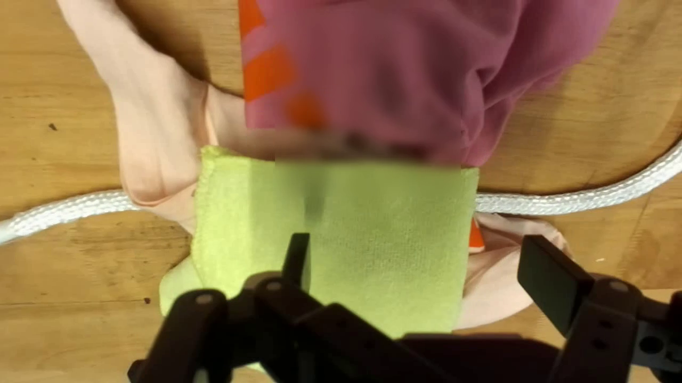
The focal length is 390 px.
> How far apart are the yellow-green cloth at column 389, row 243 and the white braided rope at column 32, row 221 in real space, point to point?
around 0.227 meters
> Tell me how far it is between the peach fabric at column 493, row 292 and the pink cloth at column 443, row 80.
around 0.156 meters
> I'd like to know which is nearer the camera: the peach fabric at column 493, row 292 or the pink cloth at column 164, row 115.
the pink cloth
